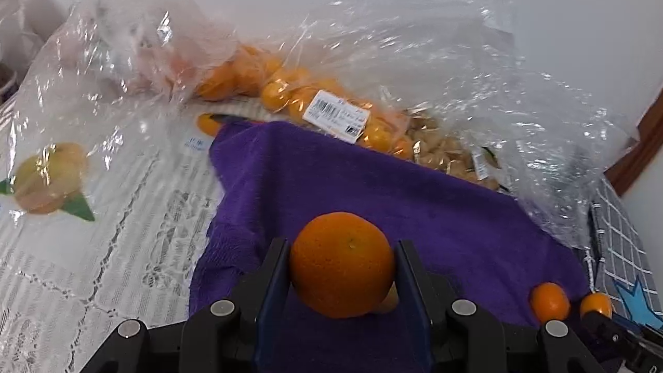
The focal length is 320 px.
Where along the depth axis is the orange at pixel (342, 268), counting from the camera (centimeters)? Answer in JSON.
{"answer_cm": 10.1}
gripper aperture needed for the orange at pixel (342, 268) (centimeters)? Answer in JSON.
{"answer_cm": 3.8}
